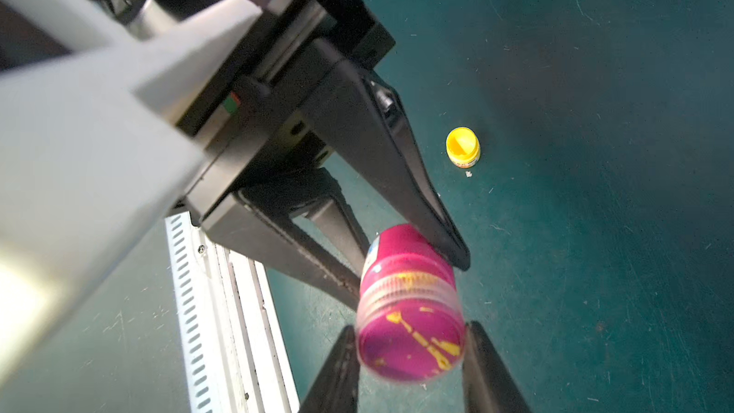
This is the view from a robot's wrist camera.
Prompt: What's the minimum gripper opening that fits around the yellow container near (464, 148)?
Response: The width across the yellow container near (464, 148) works out to 1.3 inches.

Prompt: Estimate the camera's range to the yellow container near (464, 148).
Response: The range from the camera to the yellow container near (464, 148) is 12.4 inches.

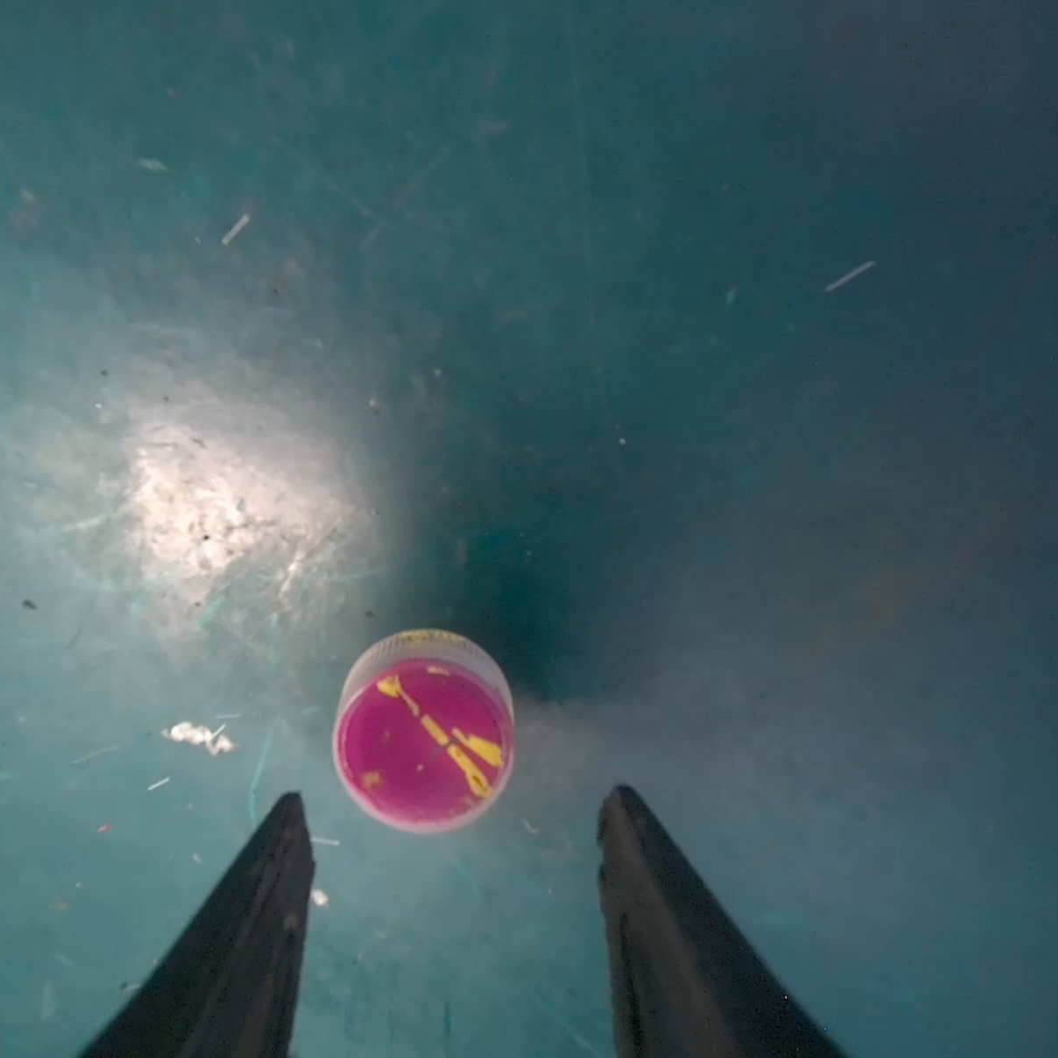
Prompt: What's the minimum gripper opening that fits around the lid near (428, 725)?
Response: The width across the lid near (428, 725) works out to 1.0 inches.

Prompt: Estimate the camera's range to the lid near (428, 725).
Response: The range from the camera to the lid near (428, 725) is 3.5 inches.

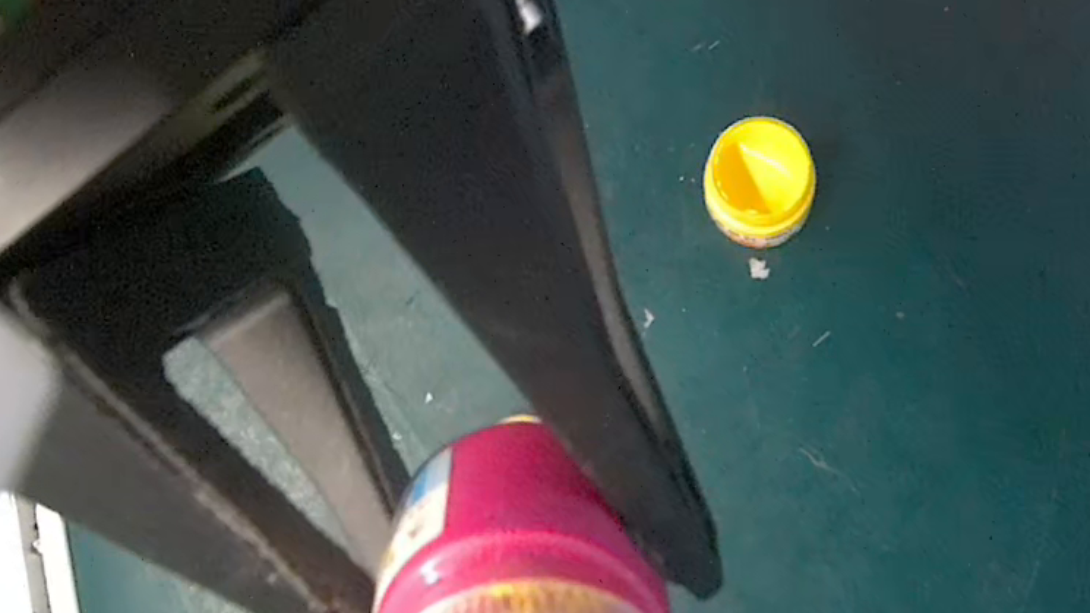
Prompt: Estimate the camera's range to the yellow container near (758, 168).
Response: The range from the camera to the yellow container near (758, 168) is 11.9 inches.

